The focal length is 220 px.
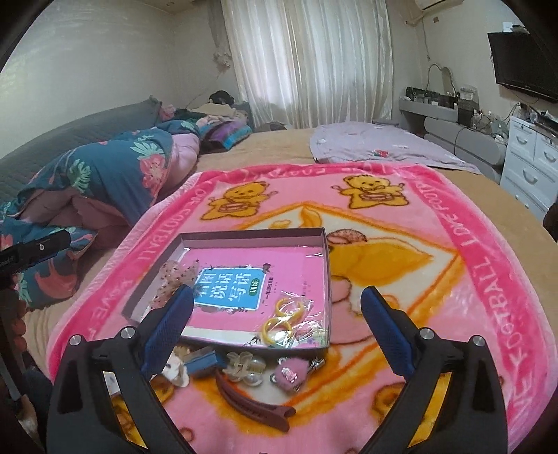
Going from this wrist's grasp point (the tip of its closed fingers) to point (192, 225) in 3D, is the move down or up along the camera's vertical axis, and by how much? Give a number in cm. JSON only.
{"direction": "up", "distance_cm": 4.6}

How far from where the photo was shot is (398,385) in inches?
6.36

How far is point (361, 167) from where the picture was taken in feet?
2.19

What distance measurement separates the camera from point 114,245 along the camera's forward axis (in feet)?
1.79

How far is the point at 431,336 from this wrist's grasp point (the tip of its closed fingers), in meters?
0.09

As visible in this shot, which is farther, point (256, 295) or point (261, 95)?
point (261, 95)

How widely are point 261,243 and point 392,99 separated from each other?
2.92 meters

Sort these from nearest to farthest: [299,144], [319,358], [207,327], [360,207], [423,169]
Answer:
[319,358], [207,327], [360,207], [423,169], [299,144]

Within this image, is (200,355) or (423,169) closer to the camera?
(200,355)

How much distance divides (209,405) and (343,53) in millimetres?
3048

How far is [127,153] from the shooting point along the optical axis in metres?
0.51

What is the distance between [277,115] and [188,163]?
2.04m

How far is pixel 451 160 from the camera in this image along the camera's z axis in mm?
673

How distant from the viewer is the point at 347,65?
197.0 cm

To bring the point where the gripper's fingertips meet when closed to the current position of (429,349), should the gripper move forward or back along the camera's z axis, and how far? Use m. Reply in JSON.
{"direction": "back", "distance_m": 0.074}

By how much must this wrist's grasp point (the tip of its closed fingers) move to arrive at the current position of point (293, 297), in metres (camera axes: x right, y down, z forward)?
(0.023, 0.061, 0.167)

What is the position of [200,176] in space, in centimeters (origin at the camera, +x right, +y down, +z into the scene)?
(-29.0, -20.2, 76.1)

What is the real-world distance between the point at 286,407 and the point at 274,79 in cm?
291.5

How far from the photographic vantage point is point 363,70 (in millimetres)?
1969

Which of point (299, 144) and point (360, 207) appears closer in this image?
point (360, 207)

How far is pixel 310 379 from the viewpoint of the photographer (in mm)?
195

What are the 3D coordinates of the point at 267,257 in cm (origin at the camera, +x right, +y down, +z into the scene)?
(-1.7, 5.1, 38.6)

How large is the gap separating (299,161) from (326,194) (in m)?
0.35

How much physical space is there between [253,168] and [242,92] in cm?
225.4

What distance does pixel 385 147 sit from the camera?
84.8cm

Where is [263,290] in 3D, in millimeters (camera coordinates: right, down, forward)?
(-19, 93, 316)

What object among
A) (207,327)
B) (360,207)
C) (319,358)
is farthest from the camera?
(360,207)
